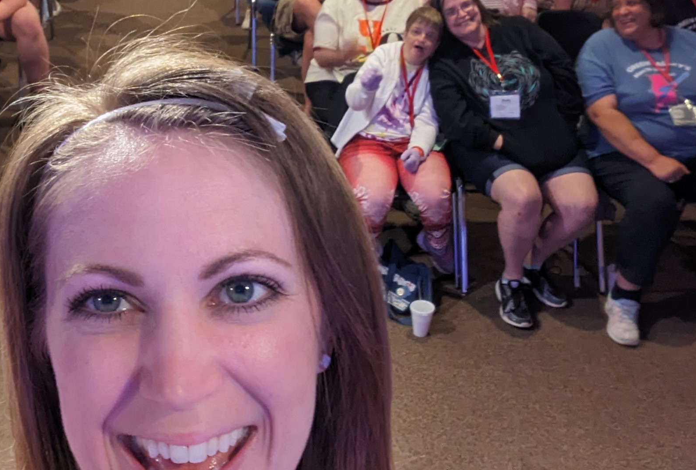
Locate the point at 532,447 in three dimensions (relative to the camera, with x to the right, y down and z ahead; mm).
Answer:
(582, 675, 3174)

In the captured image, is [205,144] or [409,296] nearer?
[205,144]

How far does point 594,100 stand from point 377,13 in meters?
1.16

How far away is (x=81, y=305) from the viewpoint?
72 cm

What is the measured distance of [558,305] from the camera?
4011 mm

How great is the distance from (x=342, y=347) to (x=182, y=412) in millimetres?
245

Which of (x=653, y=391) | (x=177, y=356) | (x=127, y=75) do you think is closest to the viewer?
(x=177, y=356)

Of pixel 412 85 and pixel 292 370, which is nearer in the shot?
pixel 292 370

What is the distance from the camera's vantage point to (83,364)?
71cm

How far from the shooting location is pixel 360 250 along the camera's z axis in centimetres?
86

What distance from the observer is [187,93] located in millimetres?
809

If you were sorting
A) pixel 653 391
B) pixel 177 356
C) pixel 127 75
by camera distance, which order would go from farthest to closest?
pixel 653 391, pixel 127 75, pixel 177 356

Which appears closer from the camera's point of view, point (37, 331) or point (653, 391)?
point (37, 331)

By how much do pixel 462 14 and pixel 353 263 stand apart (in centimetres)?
317

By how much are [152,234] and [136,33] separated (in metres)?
0.91

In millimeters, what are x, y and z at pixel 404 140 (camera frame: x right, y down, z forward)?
(229, -394, 3959)

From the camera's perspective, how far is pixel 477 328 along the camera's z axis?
12.6 ft

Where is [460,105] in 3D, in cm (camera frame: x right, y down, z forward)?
(45, -52, 387)

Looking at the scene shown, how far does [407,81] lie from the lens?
3927mm

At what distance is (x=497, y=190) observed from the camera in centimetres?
383

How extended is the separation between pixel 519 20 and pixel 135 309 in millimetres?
3633

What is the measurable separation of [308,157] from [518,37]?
11.0 feet

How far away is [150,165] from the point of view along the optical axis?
73 cm
